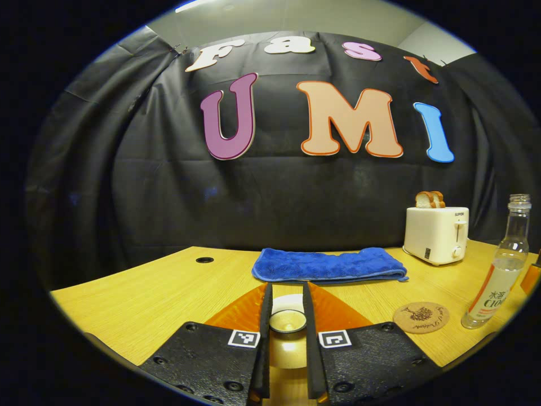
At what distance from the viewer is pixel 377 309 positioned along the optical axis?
0.197 meters

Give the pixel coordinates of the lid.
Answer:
(287, 322)

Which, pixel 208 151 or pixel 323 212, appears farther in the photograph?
pixel 208 151

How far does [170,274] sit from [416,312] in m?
0.508

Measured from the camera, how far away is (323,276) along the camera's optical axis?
30.6 cm

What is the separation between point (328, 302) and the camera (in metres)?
0.100

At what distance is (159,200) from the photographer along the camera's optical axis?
0.611 metres

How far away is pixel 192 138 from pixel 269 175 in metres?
0.355

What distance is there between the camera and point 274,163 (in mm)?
551

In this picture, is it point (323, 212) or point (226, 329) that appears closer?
point (226, 329)

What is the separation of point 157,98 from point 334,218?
953 mm

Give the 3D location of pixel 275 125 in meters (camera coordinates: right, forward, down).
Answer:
(0.012, 0.536, -0.285)

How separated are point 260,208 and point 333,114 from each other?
0.427 m

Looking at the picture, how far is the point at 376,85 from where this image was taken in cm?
46.3

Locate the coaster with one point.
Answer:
(421, 316)

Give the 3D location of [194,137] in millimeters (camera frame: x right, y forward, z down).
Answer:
(-298, 609, -282)

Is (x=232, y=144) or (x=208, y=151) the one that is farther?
(x=208, y=151)

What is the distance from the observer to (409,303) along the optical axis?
184mm

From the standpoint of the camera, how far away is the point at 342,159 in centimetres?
50.8
